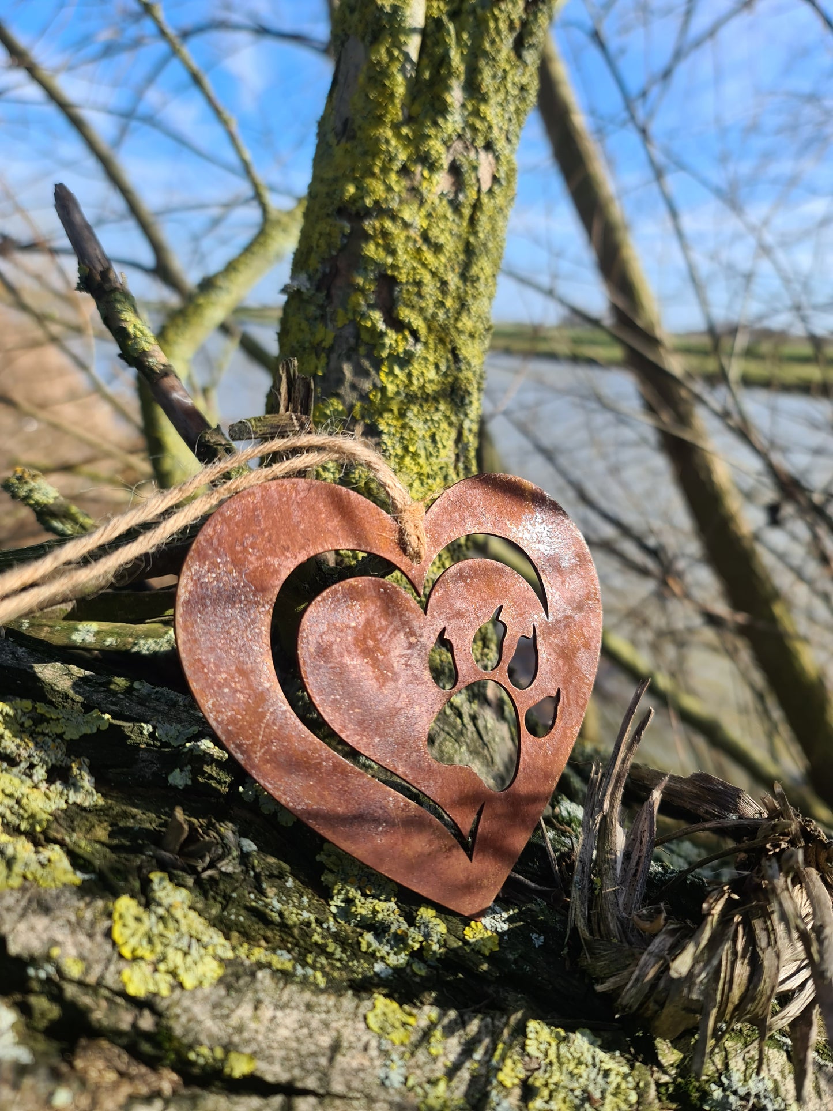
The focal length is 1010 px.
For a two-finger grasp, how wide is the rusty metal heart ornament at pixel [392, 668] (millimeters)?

103 mm

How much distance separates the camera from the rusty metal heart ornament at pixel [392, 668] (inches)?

9.5 in

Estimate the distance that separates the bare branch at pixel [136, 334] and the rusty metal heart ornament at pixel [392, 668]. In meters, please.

0.111 m

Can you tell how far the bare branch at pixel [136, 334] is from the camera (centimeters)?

26.5 cm

